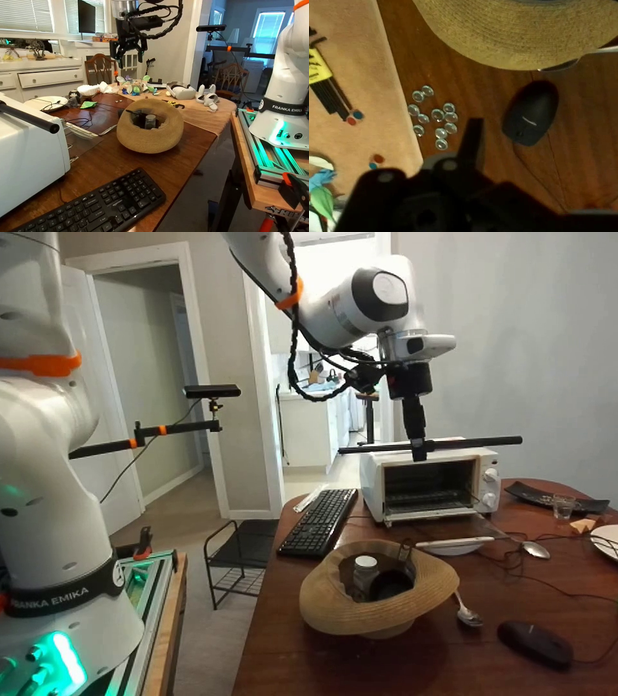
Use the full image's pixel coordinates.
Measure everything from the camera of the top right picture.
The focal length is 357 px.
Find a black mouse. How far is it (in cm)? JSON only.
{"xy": [531, 114], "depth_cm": 48.5}
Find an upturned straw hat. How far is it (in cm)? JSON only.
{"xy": [509, 34], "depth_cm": 34.3}
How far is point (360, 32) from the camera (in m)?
0.513
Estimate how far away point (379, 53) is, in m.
0.523
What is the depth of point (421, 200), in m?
0.110
